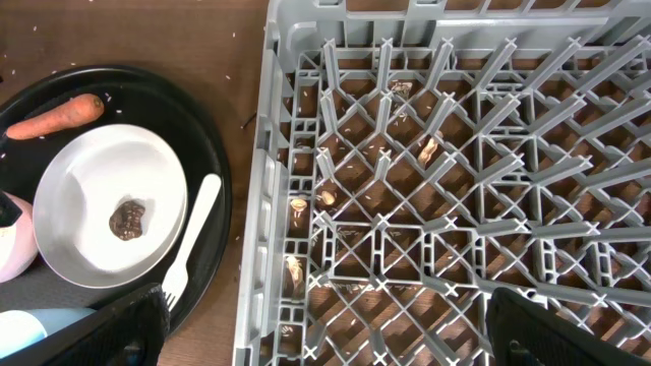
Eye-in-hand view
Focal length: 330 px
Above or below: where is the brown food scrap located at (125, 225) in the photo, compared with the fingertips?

above

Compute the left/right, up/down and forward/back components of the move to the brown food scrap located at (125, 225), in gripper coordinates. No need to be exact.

22 cm to the left, 12 cm down, 24 cm forward

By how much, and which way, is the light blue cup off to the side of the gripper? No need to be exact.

27 cm to the left

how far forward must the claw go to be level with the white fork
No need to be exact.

about 21 cm

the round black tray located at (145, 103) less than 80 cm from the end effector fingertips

yes

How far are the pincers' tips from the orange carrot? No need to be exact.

about 43 cm

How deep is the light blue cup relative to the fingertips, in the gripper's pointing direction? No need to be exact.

about 15 cm

